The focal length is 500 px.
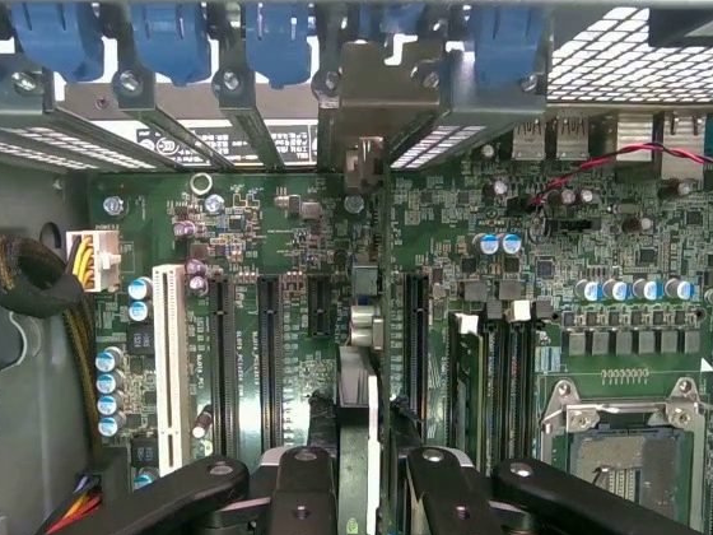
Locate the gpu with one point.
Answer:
(368, 370)

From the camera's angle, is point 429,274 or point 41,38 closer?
point 41,38

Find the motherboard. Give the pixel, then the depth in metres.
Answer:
(489, 217), 0.217 metres

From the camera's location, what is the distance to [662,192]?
8.73 inches

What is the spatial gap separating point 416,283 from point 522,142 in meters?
0.07

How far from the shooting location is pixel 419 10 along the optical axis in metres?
0.09

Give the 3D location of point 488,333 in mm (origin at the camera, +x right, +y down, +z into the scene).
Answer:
(56, 28, 218)

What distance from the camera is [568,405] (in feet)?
0.74

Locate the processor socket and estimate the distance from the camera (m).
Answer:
[624,440], 0.227 m

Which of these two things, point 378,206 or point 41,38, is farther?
point 378,206

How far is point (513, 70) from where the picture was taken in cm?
9.6

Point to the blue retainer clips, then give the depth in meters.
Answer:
(275, 38), 0.087 meters

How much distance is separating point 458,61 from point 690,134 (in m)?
0.14

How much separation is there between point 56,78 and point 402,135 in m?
0.08

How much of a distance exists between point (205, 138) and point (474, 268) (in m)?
0.13

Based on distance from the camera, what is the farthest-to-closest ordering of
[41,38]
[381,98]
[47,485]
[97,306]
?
[97,306] > [47,485] > [381,98] > [41,38]

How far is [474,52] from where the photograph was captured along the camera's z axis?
0.308 ft

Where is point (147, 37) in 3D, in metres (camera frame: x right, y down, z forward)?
(-0.036, -0.040, 0.084)

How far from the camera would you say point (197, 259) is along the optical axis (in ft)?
0.68

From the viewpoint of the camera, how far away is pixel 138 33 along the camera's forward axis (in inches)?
3.30

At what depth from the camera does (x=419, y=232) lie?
21.5 centimetres
